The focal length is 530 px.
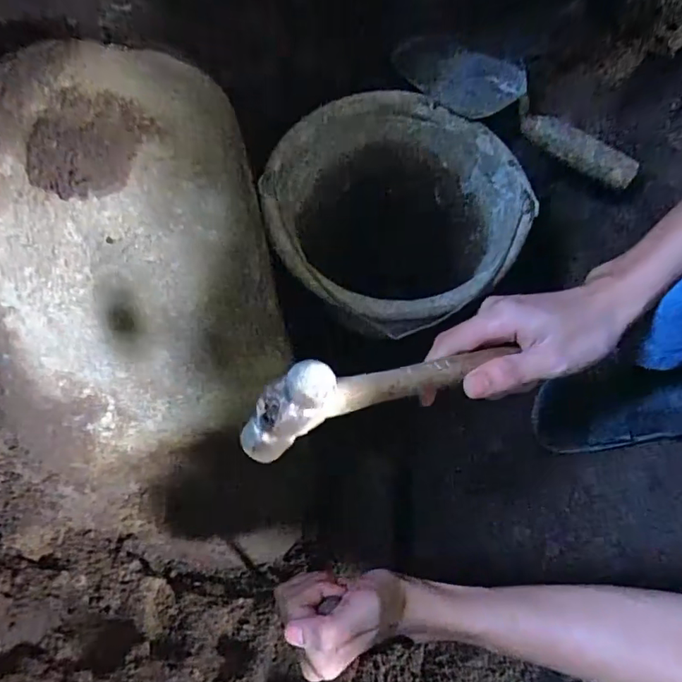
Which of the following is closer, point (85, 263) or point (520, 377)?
point (520, 377)

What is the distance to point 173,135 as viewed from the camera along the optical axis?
382 millimetres

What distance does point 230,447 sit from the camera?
1.584 feet

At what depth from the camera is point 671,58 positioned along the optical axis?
0.524m

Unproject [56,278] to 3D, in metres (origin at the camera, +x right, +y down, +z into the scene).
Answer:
(-0.197, -0.041, 0.389)

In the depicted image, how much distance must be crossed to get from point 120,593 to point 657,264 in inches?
19.45

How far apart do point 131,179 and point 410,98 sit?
31.1 centimetres

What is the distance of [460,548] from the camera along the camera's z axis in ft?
1.865

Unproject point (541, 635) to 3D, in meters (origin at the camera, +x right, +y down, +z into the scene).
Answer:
(0.136, 0.200, 0.336)

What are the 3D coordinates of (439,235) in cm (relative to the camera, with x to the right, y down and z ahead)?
(13.1, -13.8, 71.4)

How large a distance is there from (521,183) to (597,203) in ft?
0.508

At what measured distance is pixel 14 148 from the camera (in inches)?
14.78

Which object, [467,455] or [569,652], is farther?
[467,455]

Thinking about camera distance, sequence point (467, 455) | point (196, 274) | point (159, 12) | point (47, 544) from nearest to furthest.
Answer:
point (196, 274) → point (47, 544) → point (159, 12) → point (467, 455)

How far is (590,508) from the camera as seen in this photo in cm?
55.8

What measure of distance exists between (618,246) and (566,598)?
43.9cm

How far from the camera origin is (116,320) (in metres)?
0.403

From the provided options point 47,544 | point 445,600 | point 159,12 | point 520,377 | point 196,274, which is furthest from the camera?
point 159,12

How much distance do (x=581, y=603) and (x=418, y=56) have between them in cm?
52.2

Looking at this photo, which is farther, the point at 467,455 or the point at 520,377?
the point at 467,455

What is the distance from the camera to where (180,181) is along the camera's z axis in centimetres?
38.3

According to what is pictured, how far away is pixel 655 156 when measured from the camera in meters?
0.576

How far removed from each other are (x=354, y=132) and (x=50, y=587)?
49.9cm
